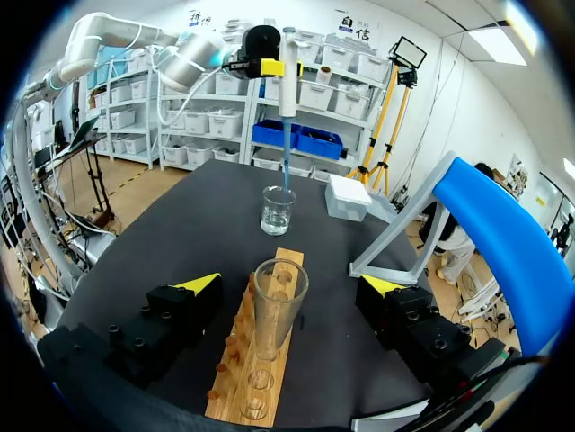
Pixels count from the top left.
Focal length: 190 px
what is distance of the pipette located at (287, 73) to the camera
[cm] Answer: 21.3 cm
What's the distance from my viewpoint to pixel (290, 235)? [cm] Answer: 40.0 cm
Guess how far pixel (411, 278) is from the lens. [cm] Answer: 32.3 cm
Determine the distance from the pipette located at (287, 73) to pixel (360, 202). [cm] Answer: 34.3 cm
